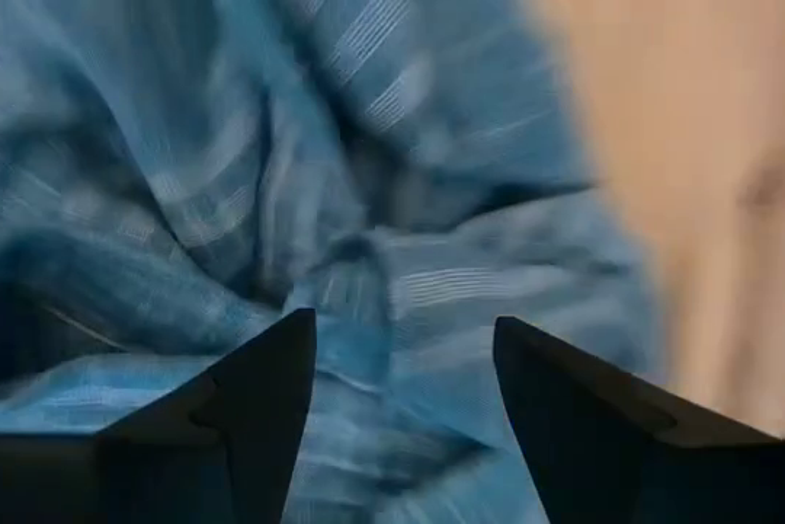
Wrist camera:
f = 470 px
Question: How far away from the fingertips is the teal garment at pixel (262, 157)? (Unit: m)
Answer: 0.088

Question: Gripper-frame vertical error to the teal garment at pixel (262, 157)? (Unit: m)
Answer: up 0.033

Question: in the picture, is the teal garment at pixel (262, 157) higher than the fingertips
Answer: yes

